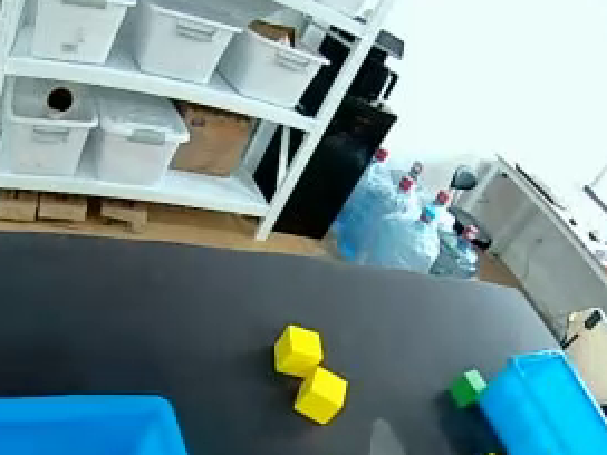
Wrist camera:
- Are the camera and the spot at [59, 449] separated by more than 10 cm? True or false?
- true
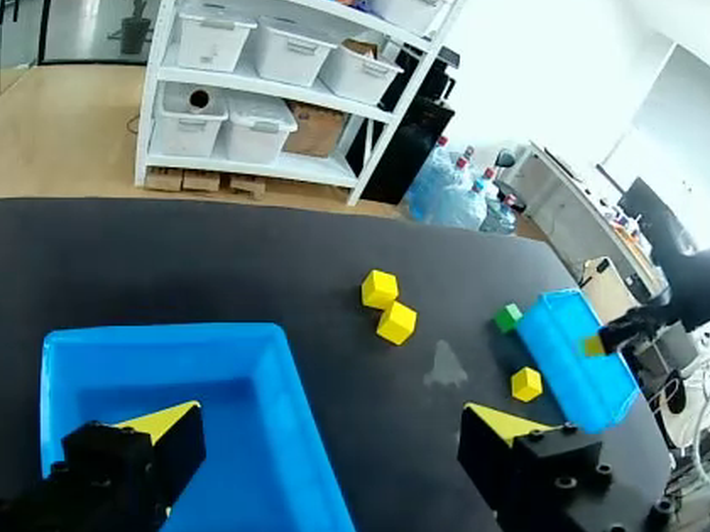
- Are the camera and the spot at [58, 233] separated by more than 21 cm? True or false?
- true
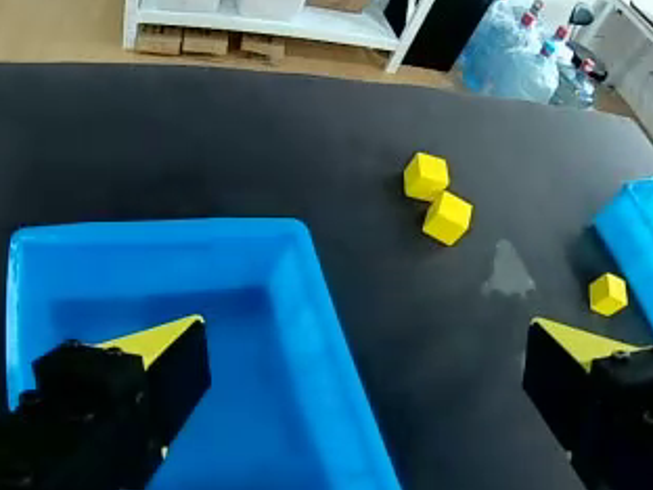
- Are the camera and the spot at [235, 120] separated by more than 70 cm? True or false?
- false
